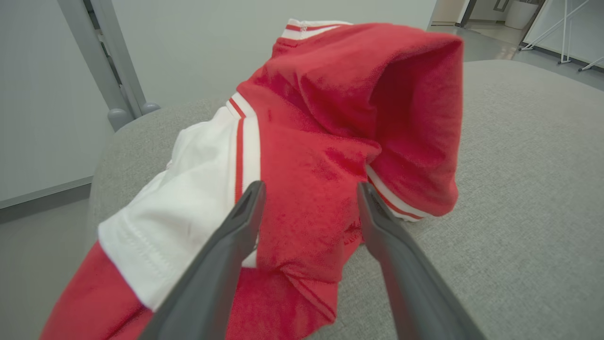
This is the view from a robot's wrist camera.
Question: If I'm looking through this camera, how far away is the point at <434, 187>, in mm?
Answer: 128 millimeters.

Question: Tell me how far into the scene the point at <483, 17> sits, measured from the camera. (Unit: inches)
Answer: 125.6 inches.

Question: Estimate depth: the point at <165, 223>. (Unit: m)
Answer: 0.107 meters.

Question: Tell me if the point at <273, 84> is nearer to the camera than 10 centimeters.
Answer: Nope.

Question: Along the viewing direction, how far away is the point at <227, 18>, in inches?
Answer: 20.2 inches.

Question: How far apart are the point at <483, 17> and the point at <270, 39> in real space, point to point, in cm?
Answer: 418.1 centimeters.

